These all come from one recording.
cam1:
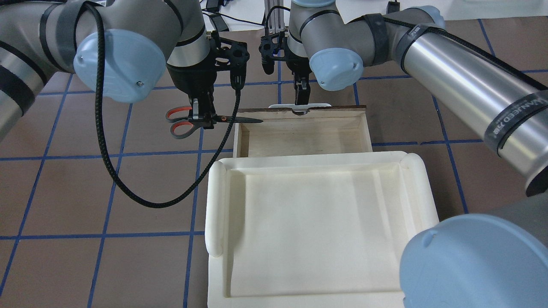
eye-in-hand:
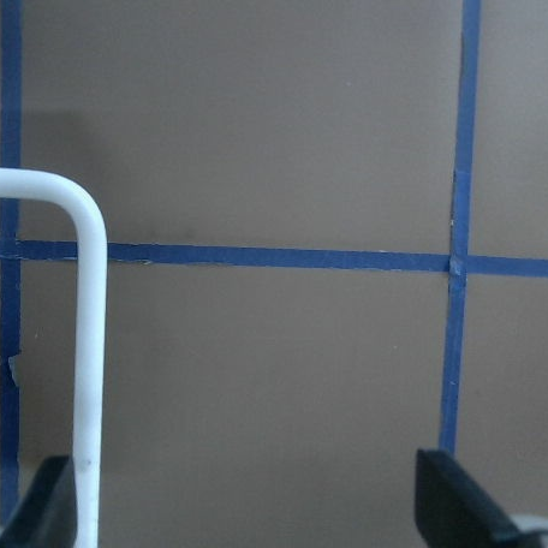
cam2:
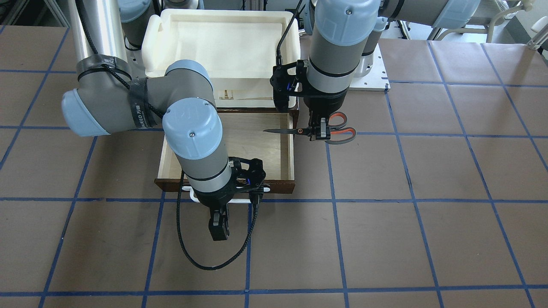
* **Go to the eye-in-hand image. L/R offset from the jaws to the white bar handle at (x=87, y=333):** 43 mm to the left
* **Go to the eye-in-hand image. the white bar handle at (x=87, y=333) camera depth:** 153 mm
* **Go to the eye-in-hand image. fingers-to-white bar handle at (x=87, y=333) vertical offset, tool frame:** 39 mm up
